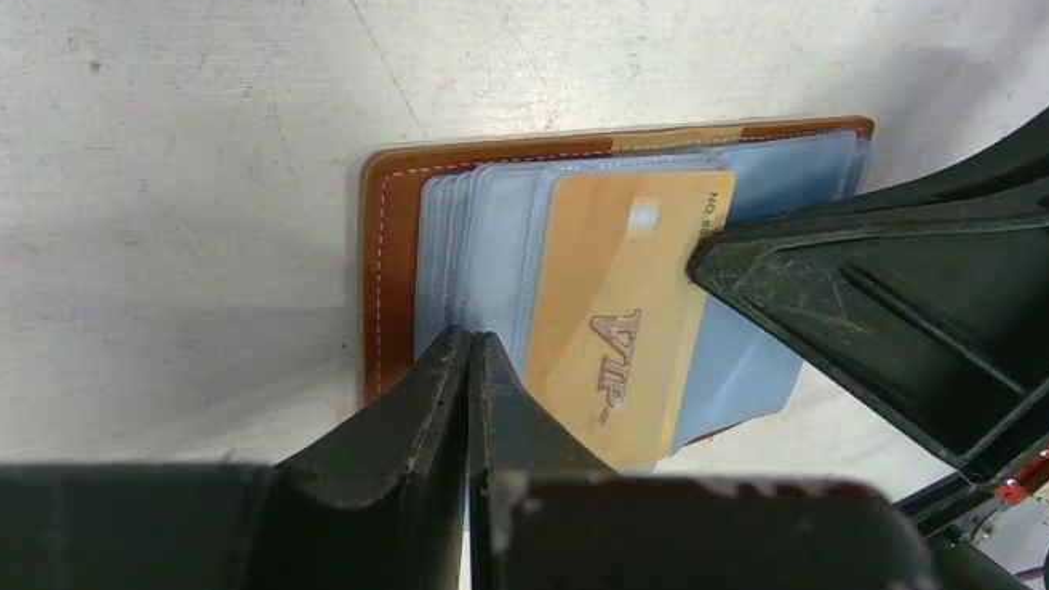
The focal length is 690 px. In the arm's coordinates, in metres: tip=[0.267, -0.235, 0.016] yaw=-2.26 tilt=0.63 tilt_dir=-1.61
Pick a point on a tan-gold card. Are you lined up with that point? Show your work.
Tan-gold card: at (629, 219)
Spot straight below the gripper: (443, 315)
Error right in the picture ≈ 0.044 m
Error up in the picture ≈ 0.018 m
Picture right, in the arm's axes = (cos(yaw), sin(yaw)) = (cos(-2.26), sin(-2.26)) = (-0.636, -0.772)
Picture up, in the arm's axes = (-sin(yaw), cos(yaw)) = (0.772, -0.636)
Move = error right × picture right + error up × picture up = 0.044 × (-0.636, -0.772) + 0.018 × (0.772, -0.636) = (-0.014, -0.045) m
Goal = tip + move = (0.267, -0.235) + (-0.014, -0.045) = (0.253, -0.280) m
Distance to move = √((-0.014)² + (-0.045)²) = 0.047 m
Lined up (within 0.02 m)? 0.047 ≥ 0.02, so no
